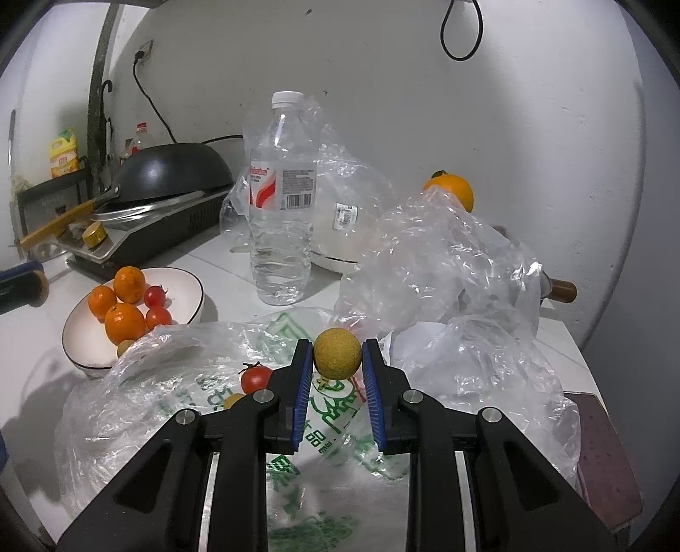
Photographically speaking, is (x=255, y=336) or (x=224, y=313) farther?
(x=224, y=313)

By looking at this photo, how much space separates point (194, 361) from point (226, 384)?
1.26 inches

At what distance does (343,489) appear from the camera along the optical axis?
0.388 feet

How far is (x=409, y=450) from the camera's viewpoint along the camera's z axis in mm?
66

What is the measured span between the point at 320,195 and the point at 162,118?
2.371ft

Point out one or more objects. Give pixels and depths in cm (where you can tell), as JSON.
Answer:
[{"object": "cherry tomato", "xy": [256, 378], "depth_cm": 16.7}, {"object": "orange", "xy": [449, 189]}, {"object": "printed plastic bag", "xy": [204, 382], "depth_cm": 17.9}, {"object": "small round yellow fruit", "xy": [337, 353], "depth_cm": 11.2}, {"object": "water bottle", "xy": [279, 200]}]

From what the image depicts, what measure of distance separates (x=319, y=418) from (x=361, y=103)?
21.73 inches

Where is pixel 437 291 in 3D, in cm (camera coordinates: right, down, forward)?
(7.1, 1.0, 17.3)

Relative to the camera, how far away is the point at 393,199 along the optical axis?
1.032 ft

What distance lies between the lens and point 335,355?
0.365 ft

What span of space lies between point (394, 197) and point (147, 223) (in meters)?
0.343

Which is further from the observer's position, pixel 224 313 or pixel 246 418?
pixel 224 313

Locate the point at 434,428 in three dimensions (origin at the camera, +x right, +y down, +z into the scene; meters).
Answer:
(0.028, 0.043, 0.062)

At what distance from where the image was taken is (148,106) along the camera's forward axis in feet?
1.874

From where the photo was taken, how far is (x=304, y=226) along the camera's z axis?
0.255m

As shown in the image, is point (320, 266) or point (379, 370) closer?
point (379, 370)

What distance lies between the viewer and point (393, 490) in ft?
0.379

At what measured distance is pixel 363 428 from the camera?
0.158 m
